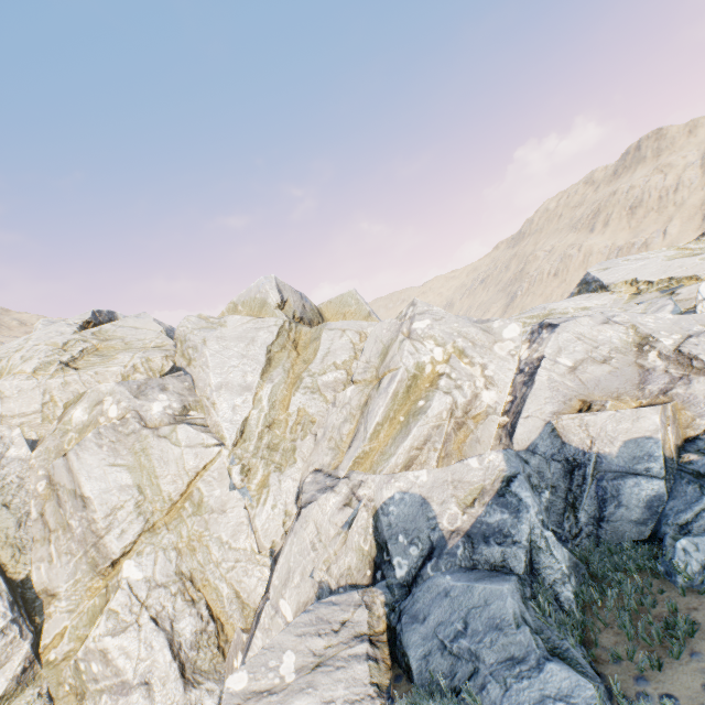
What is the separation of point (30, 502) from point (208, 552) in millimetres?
9368

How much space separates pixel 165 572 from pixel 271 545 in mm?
4176

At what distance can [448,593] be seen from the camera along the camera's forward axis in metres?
6.99

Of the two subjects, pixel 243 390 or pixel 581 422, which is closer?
pixel 581 422

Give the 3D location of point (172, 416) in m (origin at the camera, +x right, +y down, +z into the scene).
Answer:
(-8.30, 2.97, 16.25)

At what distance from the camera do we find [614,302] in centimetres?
1792

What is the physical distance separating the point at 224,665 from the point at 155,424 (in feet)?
31.4

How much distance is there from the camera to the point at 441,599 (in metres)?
6.99

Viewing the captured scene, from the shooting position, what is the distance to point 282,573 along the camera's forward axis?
1093 centimetres

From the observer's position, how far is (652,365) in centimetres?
1027

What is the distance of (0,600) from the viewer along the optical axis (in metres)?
13.5

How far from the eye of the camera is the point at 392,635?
716cm

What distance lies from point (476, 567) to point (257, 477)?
9595 mm

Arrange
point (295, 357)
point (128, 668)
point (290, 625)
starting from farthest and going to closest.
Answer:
point (295, 357) → point (128, 668) → point (290, 625)

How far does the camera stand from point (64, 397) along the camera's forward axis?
18.0m

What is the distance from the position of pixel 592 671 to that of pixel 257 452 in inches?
492

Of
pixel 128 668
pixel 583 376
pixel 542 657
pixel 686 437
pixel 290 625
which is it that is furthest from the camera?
pixel 128 668

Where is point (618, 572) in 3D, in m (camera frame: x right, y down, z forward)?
(5.10, 4.22, 6.76)

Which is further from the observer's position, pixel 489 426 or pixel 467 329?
pixel 467 329

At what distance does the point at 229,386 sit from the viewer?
54.1ft

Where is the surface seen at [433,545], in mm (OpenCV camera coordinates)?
(1918, 4580, 8352)

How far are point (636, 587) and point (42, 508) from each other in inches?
835
